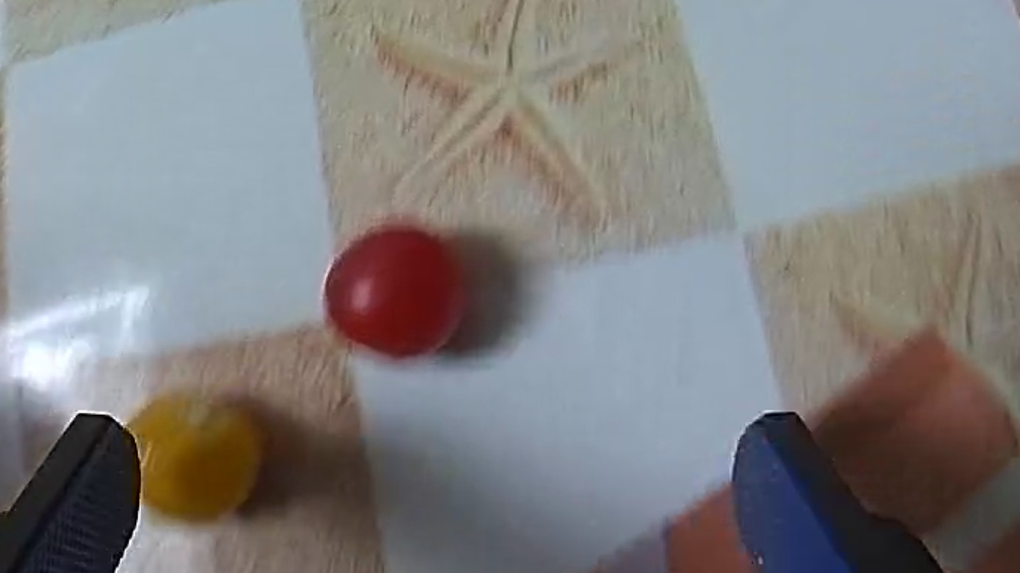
1. Checking: how far is the yellow fruit at (203, 450) from my camera right now? Reply in plain English.
The range from the camera to the yellow fruit at (203, 450) is 5.1 inches.
2. Straight-line distance, the red tomato at (393, 290) to the yellow fruit at (203, 450)? Reply in plain English.
Taking depth into account, the red tomato at (393, 290) and the yellow fruit at (203, 450) are 1.5 inches apart.
3. 1.8 inches of clearance, enough for the red tomato at (393, 290)? Reply YES or NO.
YES.
4. Please tell me the depth of the red tomato at (393, 290) as seen from the camera. Reply in plain English.
In camera coordinates, the red tomato at (393, 290) has a depth of 5.2 inches.
